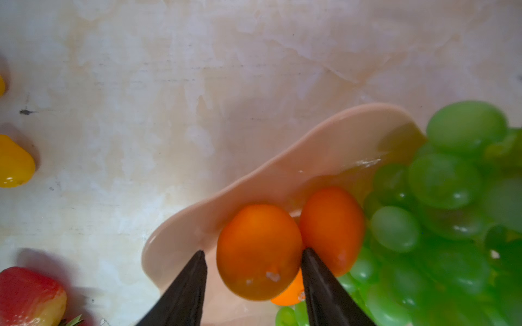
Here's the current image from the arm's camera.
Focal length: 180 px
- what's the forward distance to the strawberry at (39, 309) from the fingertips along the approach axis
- The strawberry at (39, 309) is 1.4 cm ahead.
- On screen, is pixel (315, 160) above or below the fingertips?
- Pixel (315, 160) appears above the fingertips in the 2D image.
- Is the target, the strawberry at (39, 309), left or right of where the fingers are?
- Left for the strawberry at (39, 309).
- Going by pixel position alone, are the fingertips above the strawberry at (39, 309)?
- Yes.
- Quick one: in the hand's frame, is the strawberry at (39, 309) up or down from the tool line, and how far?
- Go 7.4 cm down.
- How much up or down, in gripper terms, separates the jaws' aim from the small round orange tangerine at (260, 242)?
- A correction of 1.8 cm up.
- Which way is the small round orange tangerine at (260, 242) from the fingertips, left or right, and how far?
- It's 0.2 cm right.
